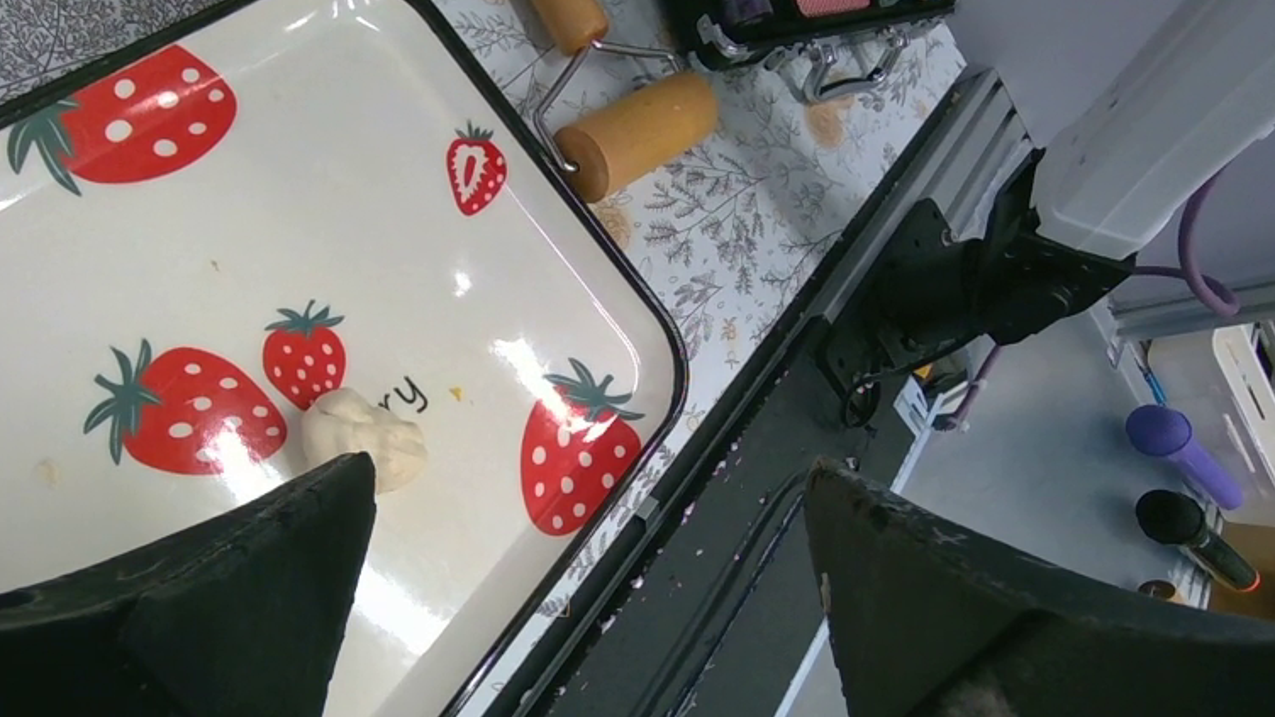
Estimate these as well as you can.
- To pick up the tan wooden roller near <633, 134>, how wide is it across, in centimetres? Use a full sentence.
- Side to side, the width of the tan wooden roller near <633, 134> is about 3.7 centimetres.
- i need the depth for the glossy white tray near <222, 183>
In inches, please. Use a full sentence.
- From where the picture was taken, the glossy white tray near <222, 183> is about 11.2 inches away.
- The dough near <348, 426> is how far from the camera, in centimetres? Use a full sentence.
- From the lens, the dough near <348, 426> is about 26.6 centimetres away.
